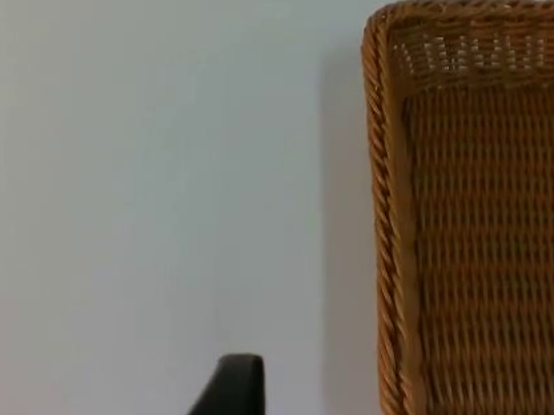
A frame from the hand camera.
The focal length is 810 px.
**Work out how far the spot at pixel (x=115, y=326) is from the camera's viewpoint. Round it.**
0.47 meters.

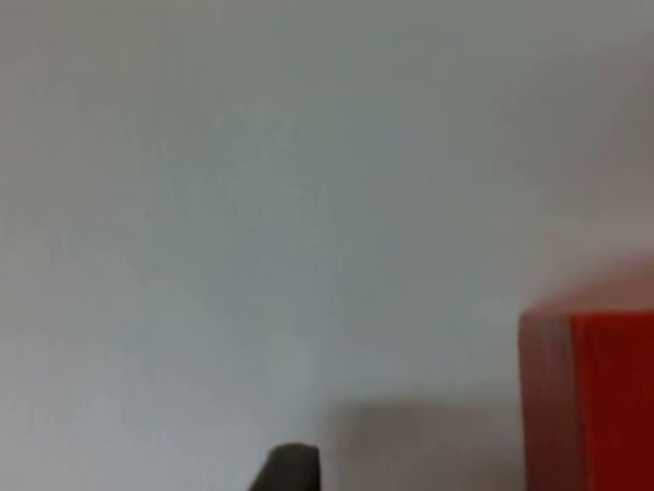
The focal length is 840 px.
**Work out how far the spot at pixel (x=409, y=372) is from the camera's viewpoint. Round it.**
0.14 meters.

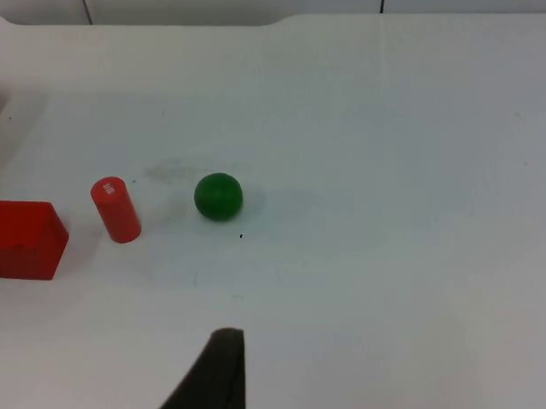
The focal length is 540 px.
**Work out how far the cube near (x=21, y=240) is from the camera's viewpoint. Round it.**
0.43 meters.

